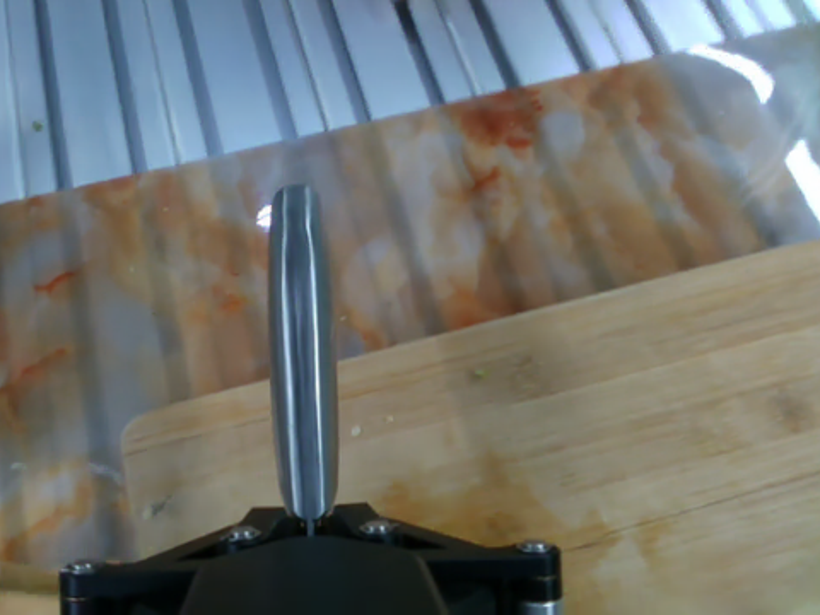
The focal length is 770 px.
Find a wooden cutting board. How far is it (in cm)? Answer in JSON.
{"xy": [624, 424], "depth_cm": 31.3}
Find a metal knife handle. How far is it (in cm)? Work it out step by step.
Position in the image: (301, 308)
Opposite edges: (270, 359), (333, 356)
Apparent span = √((333 - 270)² + (359 - 356)²) = 63 px
Actual span ≈ 1.3 cm
Depth = focal length × actual span / apparent span = 770 × 1.3 / 63 = 15.9 cm
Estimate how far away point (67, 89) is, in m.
0.43
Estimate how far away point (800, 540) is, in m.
0.29
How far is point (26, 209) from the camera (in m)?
0.40
